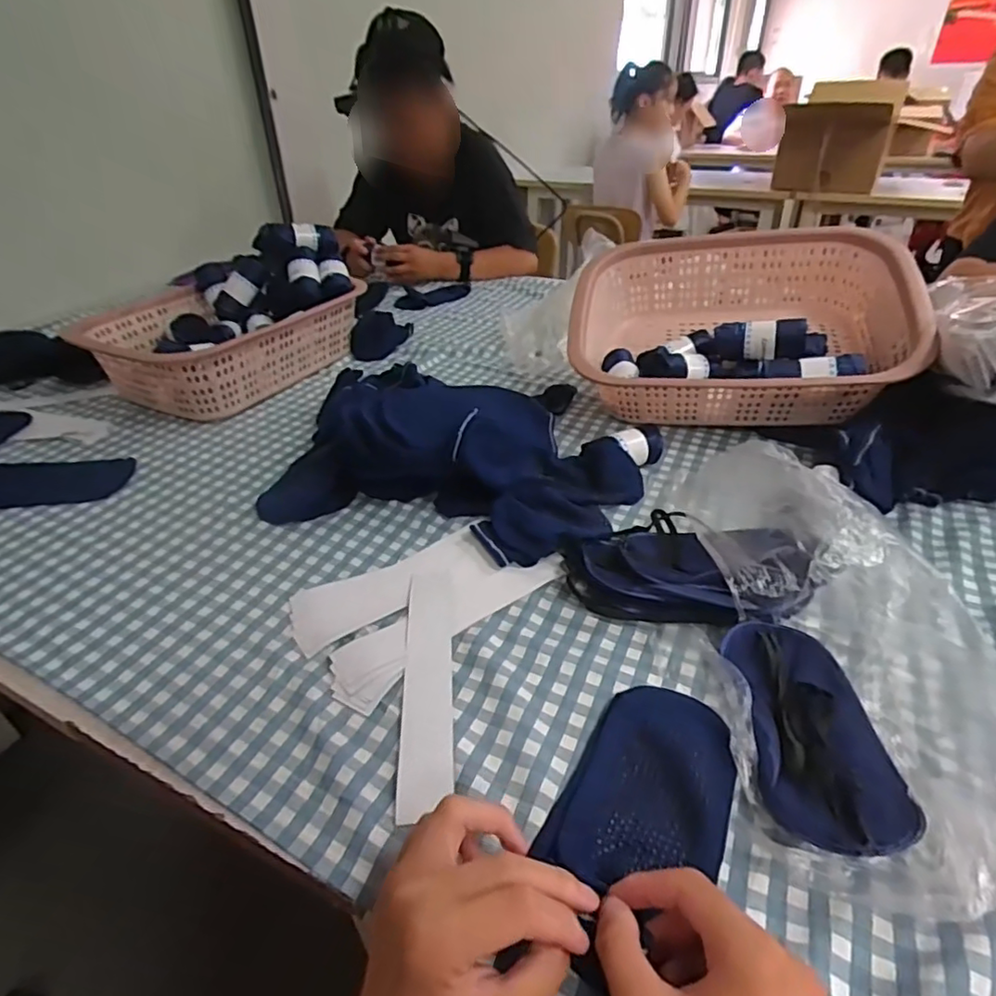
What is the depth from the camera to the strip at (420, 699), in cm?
43.1
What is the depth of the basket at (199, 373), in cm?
87.5
